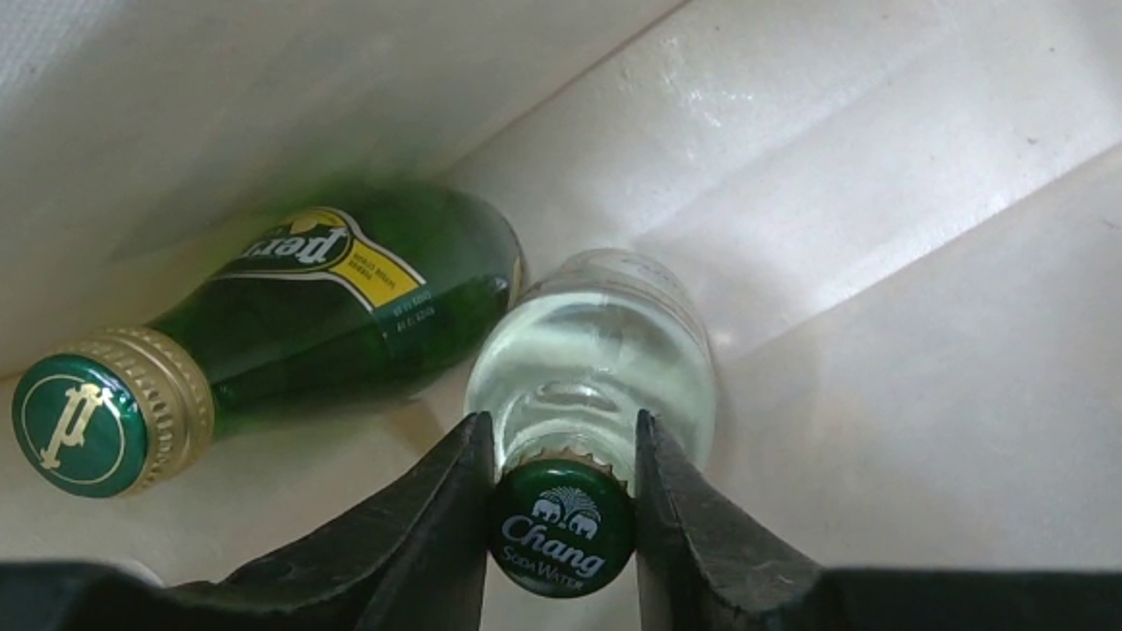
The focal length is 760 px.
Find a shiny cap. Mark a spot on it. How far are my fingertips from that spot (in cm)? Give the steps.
Where the fingertips would meet: at (563, 430), depth ≈ 14.9 cm
Shiny cap: at (114, 413), depth ≈ 12.0 cm
Forward = object depth - fingertip depth = 12.0 - 14.9 = -2.9 cm
Right of the fingertips ≈ -7.1 cm
Down from the fingertips ≈ -0.6 cm
Straight-line distance = √(forward² + right² + down²) = √((-2.9)² + (-7.1)² + (-0.6)²) = 7.7 cm
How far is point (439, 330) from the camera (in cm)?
20.7
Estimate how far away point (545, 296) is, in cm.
17.1
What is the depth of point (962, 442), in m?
0.279
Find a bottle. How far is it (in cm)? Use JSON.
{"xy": [371, 292], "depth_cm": 18.5}
